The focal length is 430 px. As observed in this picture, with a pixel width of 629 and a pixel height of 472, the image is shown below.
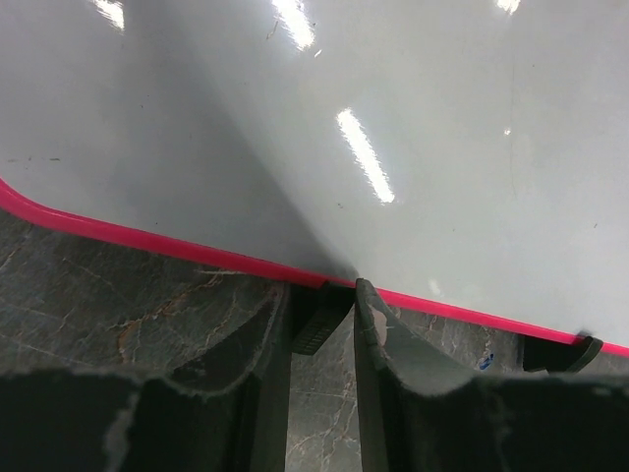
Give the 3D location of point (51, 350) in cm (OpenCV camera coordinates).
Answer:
(-7.9, 3.4, 12.9)

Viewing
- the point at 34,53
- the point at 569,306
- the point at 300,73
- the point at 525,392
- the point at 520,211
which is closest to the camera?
the point at 525,392

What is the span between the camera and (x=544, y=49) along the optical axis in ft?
0.59

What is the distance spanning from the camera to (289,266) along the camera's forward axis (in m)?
0.15

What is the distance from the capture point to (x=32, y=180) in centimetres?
12.0

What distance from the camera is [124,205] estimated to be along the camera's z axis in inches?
5.08

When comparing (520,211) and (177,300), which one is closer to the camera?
(177,300)

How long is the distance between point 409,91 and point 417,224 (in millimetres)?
51

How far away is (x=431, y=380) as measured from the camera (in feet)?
0.22

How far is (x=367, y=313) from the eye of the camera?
0.359 ft

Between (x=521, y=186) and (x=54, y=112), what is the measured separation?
0.18 meters

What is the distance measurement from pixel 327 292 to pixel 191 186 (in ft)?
0.19

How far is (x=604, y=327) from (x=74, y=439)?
259 mm

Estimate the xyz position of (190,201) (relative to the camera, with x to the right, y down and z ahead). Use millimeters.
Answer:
(-39, -11, 135)

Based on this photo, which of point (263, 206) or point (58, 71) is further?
point (263, 206)

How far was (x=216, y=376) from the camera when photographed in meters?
0.07

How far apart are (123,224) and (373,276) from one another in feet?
0.30

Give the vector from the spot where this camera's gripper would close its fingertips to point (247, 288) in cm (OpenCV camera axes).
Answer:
(-2.9, 0.1, 1.3)

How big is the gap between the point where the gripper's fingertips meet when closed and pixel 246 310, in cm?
3.2

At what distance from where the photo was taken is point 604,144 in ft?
0.66

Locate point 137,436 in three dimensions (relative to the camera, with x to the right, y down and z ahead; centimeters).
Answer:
(-1.4, 1.5, 3.3)

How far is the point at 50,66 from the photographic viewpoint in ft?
0.38

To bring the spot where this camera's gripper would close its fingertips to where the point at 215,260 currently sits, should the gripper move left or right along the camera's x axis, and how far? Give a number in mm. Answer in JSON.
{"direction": "left", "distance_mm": 36}

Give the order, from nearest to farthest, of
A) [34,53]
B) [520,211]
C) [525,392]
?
[525,392] < [34,53] < [520,211]

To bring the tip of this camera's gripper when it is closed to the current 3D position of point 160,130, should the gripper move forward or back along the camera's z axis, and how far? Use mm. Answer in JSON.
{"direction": "back", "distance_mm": 20}

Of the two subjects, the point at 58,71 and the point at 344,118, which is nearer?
the point at 58,71

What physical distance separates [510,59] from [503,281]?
3.77 inches
